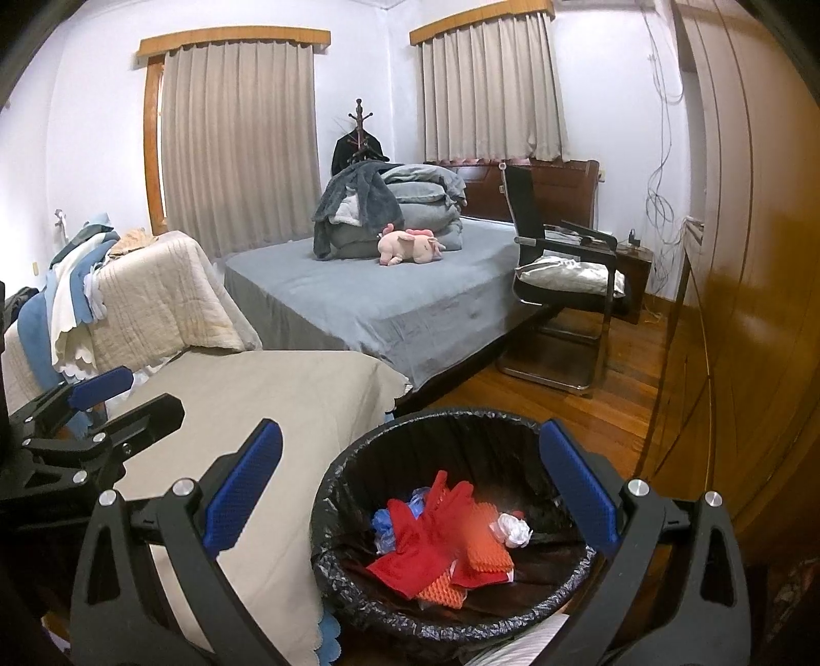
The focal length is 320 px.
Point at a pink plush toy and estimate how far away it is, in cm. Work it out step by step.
Location: (414, 244)
Opposite edges: (377, 245), (438, 241)
Size in pixels = √((438 - 377)² + (245 - 241)²) = 61 px
Physical size ≈ 28.4 cm
Depth = focal length · physical size / size in pixels = 320 · 28.4 / 61 = 149.0 cm
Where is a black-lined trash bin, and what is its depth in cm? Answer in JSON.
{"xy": [488, 449], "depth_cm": 43.7}
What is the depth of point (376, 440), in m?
0.416
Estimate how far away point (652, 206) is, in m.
1.579
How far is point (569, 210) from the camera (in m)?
2.002
